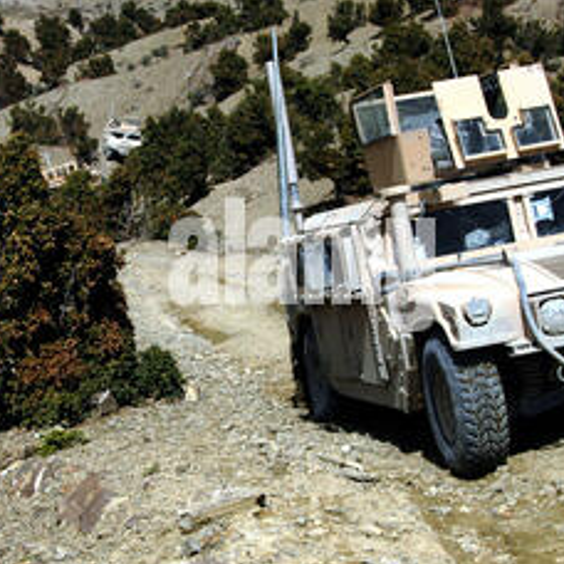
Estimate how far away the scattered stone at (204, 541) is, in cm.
712.1
